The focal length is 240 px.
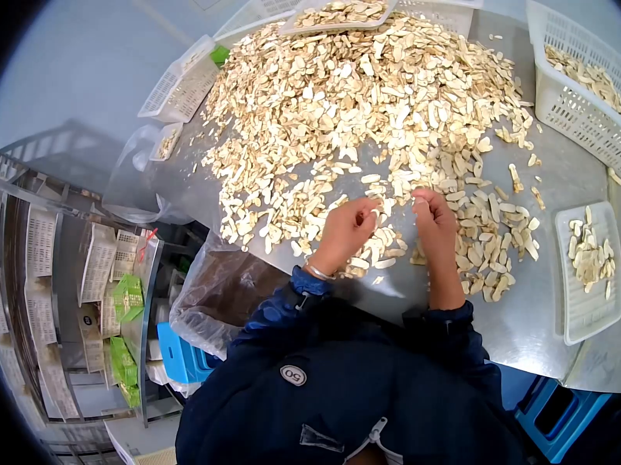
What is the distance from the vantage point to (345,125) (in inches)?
20.67

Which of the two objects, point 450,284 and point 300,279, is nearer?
point 450,284

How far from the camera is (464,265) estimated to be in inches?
14.03

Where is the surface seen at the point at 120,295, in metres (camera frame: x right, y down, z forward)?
(-1.325, 0.431, 1.210)

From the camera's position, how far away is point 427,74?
0.361m

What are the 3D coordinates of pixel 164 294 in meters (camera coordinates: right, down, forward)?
(-1.248, 0.523, 1.682)

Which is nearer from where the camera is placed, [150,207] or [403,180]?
[403,180]

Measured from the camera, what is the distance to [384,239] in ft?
1.426

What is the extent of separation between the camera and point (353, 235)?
37.2cm

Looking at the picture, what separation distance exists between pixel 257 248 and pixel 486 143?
0.583 m

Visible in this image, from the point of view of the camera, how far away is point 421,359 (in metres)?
0.252

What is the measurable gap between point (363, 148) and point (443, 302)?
1.195ft

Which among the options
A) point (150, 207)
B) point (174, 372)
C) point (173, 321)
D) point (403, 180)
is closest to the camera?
point (403, 180)

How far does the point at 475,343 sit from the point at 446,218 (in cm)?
20.2

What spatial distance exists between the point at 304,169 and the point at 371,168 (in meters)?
0.166

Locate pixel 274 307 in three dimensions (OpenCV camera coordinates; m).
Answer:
(-0.060, 0.123, 0.376)

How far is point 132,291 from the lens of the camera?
41.84 inches

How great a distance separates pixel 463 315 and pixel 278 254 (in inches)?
15.83

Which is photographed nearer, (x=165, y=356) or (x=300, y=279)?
(x=300, y=279)

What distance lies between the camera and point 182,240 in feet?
7.258

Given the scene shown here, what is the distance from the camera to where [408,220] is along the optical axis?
1.393 feet

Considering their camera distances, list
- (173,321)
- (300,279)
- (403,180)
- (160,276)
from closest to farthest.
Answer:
(300,279)
(403,180)
(173,321)
(160,276)

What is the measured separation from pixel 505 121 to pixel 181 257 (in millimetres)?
2372
